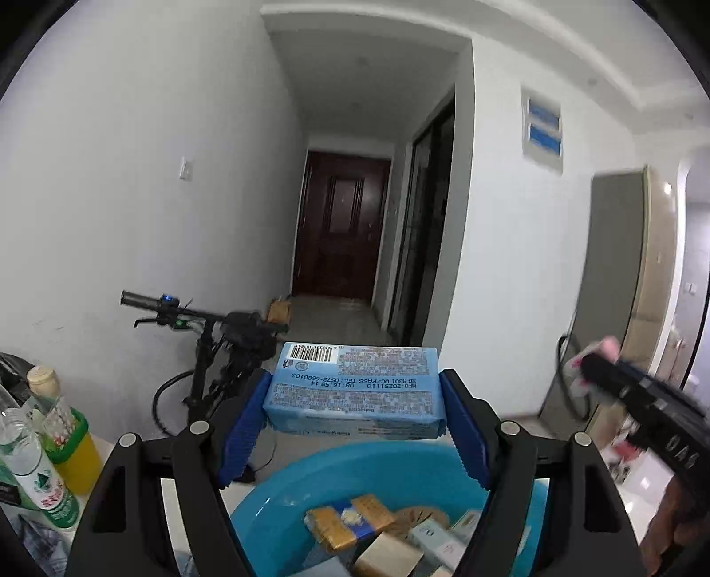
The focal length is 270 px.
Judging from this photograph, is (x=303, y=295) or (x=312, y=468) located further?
(x=303, y=295)

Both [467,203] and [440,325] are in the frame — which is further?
[440,325]

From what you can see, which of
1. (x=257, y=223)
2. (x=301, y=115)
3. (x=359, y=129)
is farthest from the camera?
(x=359, y=129)

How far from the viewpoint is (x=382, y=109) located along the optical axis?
2398mm

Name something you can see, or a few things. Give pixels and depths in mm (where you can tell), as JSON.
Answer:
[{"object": "light blue wipes pack", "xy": [353, 391], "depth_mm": 103}, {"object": "white table", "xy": [102, 448]}, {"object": "blue plastic basin", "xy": [266, 502], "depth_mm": 179}]

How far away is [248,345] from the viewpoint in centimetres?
111.5

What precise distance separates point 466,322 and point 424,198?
1.327 m

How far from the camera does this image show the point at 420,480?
10.36 inches

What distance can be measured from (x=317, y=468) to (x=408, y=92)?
2682 millimetres

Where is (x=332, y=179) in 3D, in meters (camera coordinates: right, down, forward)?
(-0.316, -1.715, 3.633)

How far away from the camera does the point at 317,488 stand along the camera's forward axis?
226 mm

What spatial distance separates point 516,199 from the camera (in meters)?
1.168

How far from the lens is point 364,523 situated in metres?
0.207

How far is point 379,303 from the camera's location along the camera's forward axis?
3.567m

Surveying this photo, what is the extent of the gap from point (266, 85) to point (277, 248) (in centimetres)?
167.8

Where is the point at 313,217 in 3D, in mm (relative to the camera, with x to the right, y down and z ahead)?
(-589, -1170, 3759)

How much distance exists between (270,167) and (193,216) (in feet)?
4.112

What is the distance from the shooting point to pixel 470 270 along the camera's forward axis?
1.261 metres
